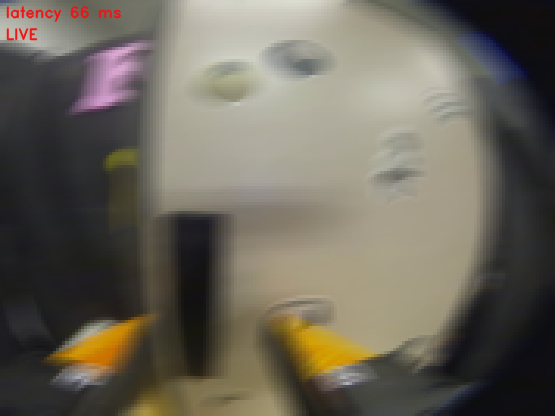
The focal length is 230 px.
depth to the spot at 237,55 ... 14.2cm
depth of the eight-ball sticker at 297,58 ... 15.0cm
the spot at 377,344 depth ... 19.1cm
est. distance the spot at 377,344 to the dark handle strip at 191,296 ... 19.9cm
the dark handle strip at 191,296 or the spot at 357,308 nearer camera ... The dark handle strip at 191,296
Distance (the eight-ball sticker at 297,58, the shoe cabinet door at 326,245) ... 16.6cm
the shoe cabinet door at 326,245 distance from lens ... 16.4cm
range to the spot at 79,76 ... 51.2cm
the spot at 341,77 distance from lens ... 15.7cm
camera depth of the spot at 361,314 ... 17.9cm
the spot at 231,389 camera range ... 16.7cm
